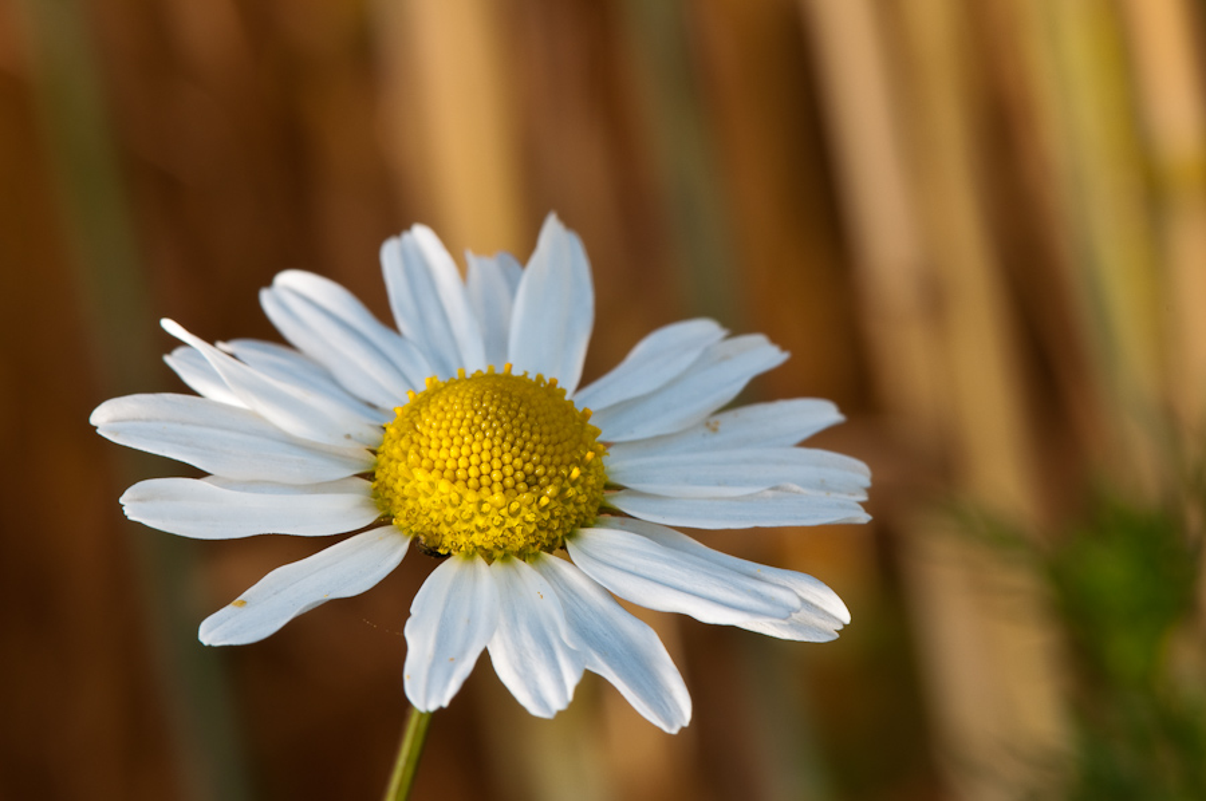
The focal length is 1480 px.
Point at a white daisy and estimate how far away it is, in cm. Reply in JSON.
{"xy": [493, 473], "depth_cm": 7.6}
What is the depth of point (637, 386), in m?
0.085
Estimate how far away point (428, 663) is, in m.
0.064
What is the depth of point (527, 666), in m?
0.065
